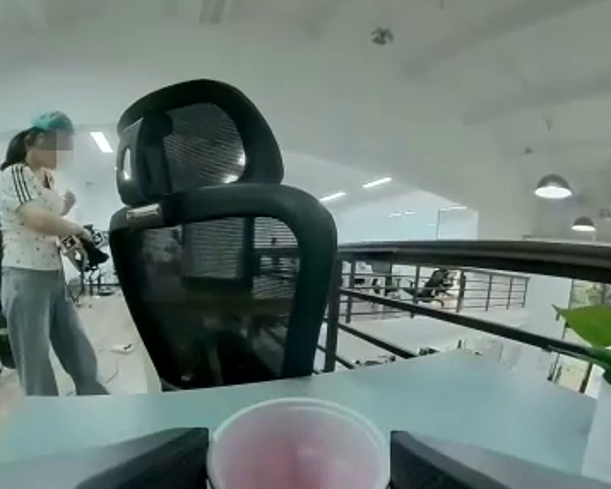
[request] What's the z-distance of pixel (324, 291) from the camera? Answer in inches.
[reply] 12.6 inches
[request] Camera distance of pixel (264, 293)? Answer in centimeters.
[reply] 35.7 centimeters
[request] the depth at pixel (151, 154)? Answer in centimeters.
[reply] 34.2 centimeters
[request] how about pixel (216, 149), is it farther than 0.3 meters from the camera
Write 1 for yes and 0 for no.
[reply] 1
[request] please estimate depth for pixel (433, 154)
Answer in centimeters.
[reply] 391.1 centimeters
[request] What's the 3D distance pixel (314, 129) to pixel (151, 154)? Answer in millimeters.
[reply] 3032 millimeters
